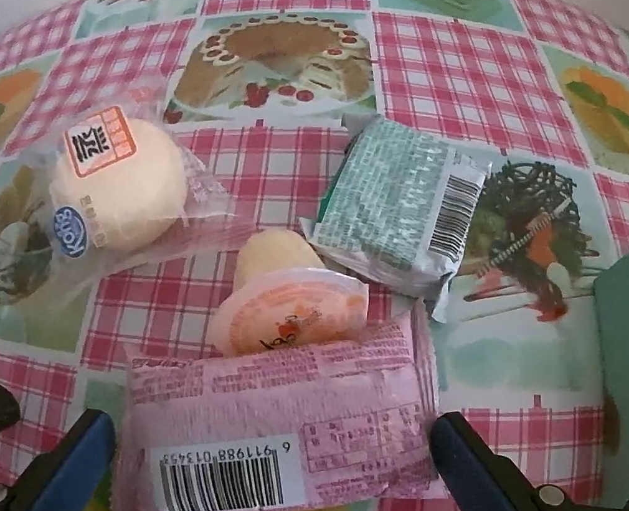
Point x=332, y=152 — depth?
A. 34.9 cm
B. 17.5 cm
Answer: B
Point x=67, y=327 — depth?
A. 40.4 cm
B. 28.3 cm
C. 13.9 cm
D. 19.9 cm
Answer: C
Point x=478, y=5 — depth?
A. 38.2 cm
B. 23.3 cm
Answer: B
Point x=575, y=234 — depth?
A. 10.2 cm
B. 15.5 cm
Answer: B
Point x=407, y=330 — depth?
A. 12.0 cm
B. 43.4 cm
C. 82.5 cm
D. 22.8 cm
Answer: A
